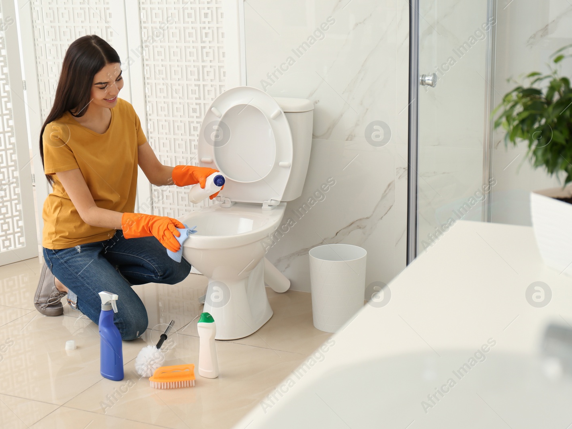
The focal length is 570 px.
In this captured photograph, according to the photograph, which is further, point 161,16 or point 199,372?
point 161,16

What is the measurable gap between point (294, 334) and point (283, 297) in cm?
33

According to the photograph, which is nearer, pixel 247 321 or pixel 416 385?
pixel 416 385

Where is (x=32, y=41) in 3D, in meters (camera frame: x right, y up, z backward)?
(-1.16, 0.79, -2.63)

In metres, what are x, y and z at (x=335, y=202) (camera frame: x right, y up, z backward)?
(0.20, 0.05, -2.24)

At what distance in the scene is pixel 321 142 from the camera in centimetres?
220

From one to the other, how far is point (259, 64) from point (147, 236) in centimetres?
80

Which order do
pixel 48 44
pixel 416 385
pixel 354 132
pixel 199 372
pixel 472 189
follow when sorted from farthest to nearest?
1. pixel 48 44
2. pixel 354 132
3. pixel 199 372
4. pixel 472 189
5. pixel 416 385

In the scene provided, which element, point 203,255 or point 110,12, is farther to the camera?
point 110,12

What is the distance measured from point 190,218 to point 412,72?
47.2 inches

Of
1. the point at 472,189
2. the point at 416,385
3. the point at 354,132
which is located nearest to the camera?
the point at 416,385

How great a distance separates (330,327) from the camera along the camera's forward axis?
80.5 inches

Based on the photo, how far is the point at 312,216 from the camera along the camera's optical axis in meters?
2.29

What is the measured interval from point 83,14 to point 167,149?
0.68 m

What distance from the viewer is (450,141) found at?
896 millimetres

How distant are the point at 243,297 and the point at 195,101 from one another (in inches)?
34.6

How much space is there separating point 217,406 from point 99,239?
0.82 m

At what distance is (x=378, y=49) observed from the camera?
2.03 m

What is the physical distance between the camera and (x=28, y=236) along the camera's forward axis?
2.84 metres

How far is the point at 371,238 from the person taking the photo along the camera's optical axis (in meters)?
2.22

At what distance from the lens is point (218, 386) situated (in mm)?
1706

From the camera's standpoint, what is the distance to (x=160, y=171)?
2.22 m

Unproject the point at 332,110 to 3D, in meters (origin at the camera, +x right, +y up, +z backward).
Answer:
(0.18, 0.39, -2.16)
